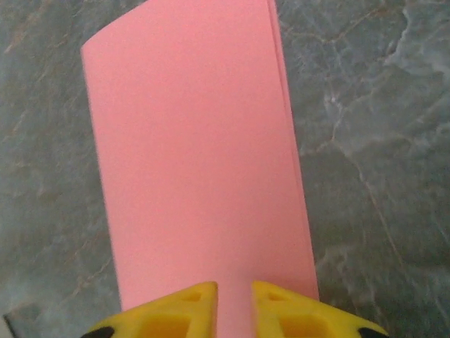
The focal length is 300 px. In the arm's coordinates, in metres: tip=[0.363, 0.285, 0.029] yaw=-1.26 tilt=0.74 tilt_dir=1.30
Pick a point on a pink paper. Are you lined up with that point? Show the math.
Pink paper: pixel (186, 76)
Spot straight below the gripper: (254, 284)
Gap right in the picture ≈ -0.029 m
Gap up in the picture ≈ 0.073 m
Picture right, in the arm's axes = (cos(yaw), sin(yaw)) = (cos(-1.26), sin(-1.26)) = (0.306, -0.952)
Picture up, in the arm's axes = (-sin(yaw), cos(yaw)) = (0.952, 0.306)
Move = gap right × picture right + gap up × picture up = -0.029 × (0.306, -0.952) + 0.073 × (0.952, 0.306) = (0.061, 0.050) m
Target = tip + move = (0.363, 0.285) + (0.061, 0.050) = (0.424, 0.335) m
Length of the move = √(0.061² + 0.050²) = 0.079 m
Lined up (within 0.02 m)? 0.079 ≥ 0.02, so no
